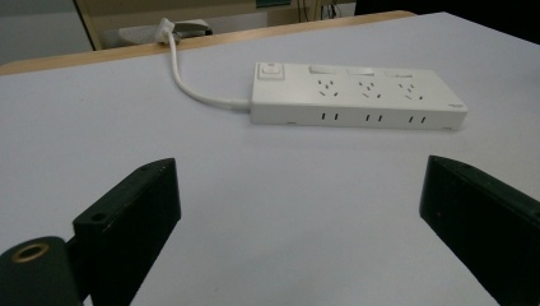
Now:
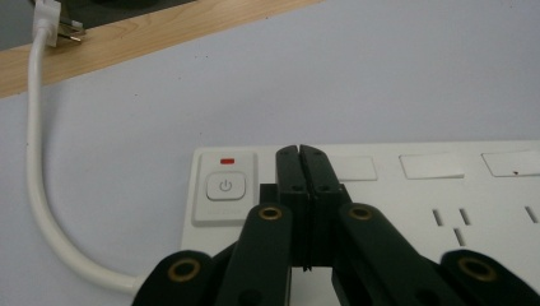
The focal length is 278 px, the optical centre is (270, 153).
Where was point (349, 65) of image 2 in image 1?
[329, 53]
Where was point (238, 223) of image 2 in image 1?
[279, 79]
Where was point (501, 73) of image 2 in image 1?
[409, 60]
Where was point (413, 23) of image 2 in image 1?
[365, 40]
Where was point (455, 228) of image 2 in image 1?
[367, 86]
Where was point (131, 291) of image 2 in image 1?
[230, 104]
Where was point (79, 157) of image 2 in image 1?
[194, 74]
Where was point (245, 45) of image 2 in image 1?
[273, 43]
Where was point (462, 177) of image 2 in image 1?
[373, 75]
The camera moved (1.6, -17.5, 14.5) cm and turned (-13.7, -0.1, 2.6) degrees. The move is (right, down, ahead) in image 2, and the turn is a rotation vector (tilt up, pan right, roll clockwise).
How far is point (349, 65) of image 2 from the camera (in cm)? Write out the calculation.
In image 1: (329, 53)
Lens distortion: small
Corrected for the turn = (329, 53) rotated by (13.7, 0.1, -2.6) degrees = (330, -34)
Shift in y = -34 - 65 = -99 px
Pixels from centre = -34 - 153 = -187 px
Depth = (focal length * move down - pixels from centre * move ahead) / shift = (278 * (-17.5) - (-187) * 14.5) / (-99) = (-4865 - (-2711.5)) / (-99) = -2153.5 / (-99) = 21.8 cm
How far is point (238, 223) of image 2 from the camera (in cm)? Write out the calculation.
In image 1: (279, 79)
Lens distortion: small
Corrected for the turn = (279, 79) rotated by (13.7, 0.1, -2.6) degrees = (275, 1)
Shift in y = 1 - 223 = -222 px
Pixels from centre = 1 - 153 = -152 px
Depth = (focal length * move down - pixels from centre * move ahead) / shift = (278 * (-17.5) - (-152) * 14.5) / (-222) = (-4865 - (-2204)) / (-222) = -2661 / (-222) = 12.0 cm
